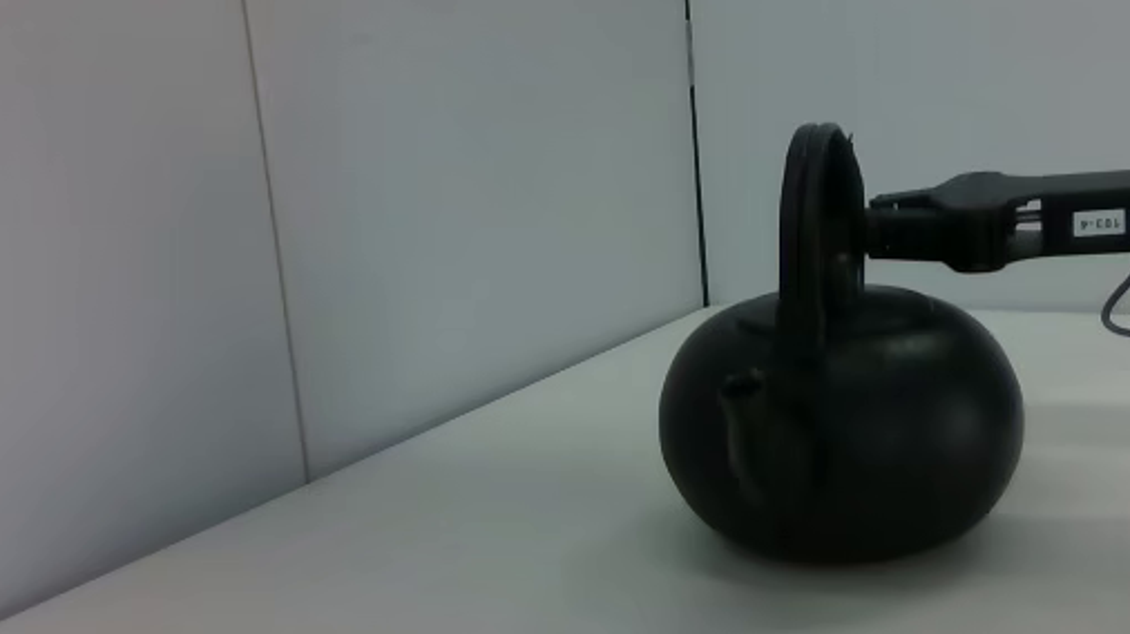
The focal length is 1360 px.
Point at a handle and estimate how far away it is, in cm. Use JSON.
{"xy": [820, 202], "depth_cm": 46.2}
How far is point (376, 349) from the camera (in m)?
0.711
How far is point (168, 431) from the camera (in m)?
0.608
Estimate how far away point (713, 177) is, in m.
0.955
